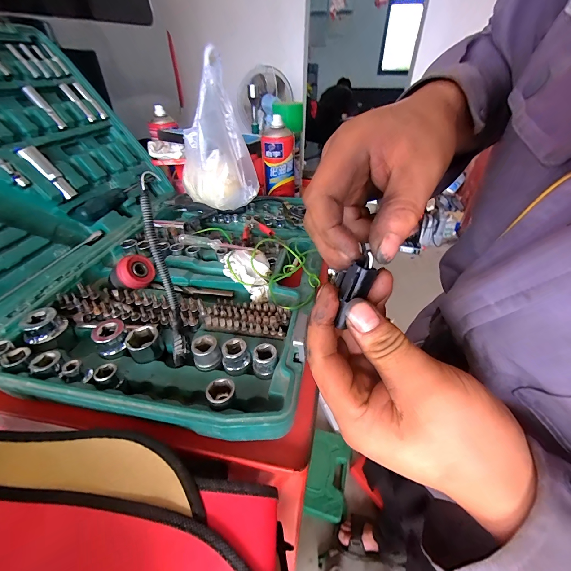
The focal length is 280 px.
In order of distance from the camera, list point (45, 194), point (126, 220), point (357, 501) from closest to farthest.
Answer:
point (45, 194), point (126, 220), point (357, 501)

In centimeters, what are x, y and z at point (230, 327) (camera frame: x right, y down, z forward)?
(-6.0, 4.5, 30.6)

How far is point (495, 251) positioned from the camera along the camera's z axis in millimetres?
183

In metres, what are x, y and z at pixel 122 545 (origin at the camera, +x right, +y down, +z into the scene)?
(-0.101, 0.161, 0.175)

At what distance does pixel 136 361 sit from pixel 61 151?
15.33 inches

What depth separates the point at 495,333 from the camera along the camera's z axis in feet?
0.54

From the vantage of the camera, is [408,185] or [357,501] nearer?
[408,185]

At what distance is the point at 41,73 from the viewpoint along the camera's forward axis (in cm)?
45.0

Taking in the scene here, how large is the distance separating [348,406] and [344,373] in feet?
0.06

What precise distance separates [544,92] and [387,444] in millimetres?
221

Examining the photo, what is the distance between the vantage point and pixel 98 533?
0.18 m

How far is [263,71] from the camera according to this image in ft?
7.14

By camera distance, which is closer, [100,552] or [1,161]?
[100,552]

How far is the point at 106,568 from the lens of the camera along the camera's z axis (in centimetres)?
16.7

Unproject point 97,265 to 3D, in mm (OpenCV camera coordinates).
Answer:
(-269, -29, 403)

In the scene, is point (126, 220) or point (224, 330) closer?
point (224, 330)

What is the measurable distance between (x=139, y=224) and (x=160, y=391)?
0.32 metres

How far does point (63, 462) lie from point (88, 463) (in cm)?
1.9

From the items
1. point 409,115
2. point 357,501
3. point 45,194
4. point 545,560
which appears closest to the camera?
point 545,560

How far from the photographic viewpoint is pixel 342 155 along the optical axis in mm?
166

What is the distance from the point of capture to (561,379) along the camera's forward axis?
13.3 cm

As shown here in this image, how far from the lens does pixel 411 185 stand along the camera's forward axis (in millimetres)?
167

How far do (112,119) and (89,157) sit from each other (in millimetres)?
126
